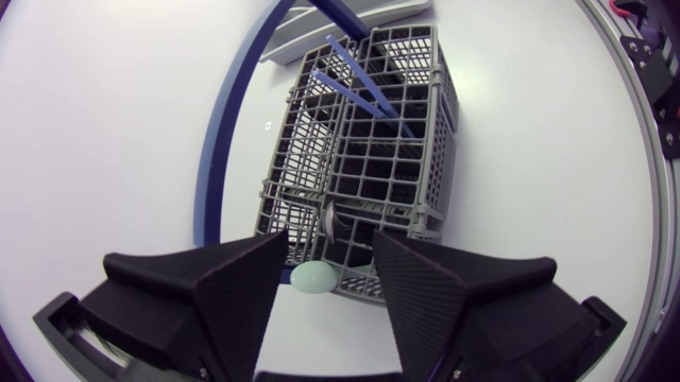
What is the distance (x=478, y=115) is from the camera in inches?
9.16

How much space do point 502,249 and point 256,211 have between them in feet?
1.24

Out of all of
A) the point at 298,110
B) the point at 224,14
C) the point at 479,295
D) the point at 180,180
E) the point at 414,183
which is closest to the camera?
the point at 479,295

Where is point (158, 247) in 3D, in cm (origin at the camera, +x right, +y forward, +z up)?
(-43.6, 48.0, -19.1)

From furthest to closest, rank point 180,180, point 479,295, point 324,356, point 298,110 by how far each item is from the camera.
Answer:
point 180,180 > point 324,356 > point 298,110 > point 479,295

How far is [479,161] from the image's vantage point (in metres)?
0.22

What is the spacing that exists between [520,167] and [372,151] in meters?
0.17

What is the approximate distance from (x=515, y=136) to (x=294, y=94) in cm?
24.2

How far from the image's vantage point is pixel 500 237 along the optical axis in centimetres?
18.9

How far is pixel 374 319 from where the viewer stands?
9.48 inches

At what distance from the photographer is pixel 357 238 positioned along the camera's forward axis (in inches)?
6.14

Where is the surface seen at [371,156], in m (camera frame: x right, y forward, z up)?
(0.029, 0.167, 0.012)

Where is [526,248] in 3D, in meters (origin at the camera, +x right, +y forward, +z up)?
(0.192, 0.169, -0.074)

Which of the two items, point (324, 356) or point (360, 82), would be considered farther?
point (324, 356)

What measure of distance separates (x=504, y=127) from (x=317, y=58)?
0.22 metres

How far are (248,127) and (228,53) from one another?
388 mm

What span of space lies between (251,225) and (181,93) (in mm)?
446

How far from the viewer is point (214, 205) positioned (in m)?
0.10

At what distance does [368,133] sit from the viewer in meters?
0.18

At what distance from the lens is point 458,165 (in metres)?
0.23

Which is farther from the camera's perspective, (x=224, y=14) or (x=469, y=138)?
(x=224, y=14)

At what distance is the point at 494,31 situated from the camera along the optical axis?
23.3 cm

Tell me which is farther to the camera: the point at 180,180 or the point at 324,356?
the point at 180,180
